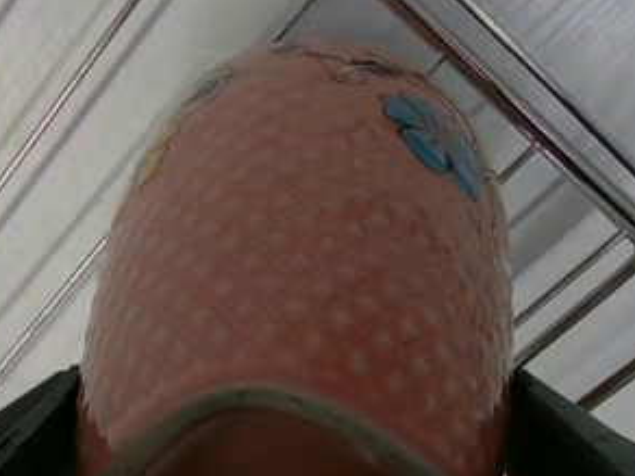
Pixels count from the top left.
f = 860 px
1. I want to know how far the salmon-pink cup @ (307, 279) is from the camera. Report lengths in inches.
About 4.4 in
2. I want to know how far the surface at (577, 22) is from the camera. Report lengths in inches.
About 8.2 in
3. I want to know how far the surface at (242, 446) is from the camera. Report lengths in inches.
About 4.2 in
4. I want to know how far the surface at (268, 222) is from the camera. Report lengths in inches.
About 4.8 in
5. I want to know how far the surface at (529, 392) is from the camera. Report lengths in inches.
About 5.2 in
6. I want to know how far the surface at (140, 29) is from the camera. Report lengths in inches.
About 8.5 in
